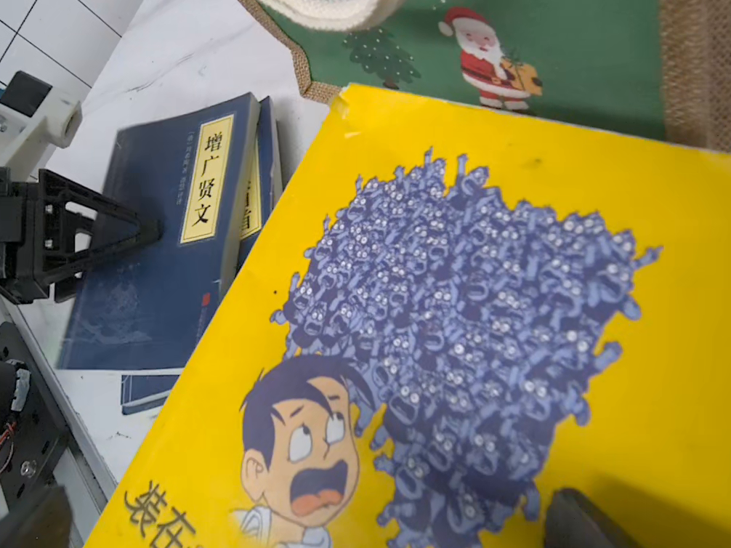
After exchanging the two side halves of this picture, would the left half contain the yellow-covered book?
Answer:
Yes.
Is a rightward sweep from the image centre the one that risks meeting the yellow-covered book?
Answer:
Yes.
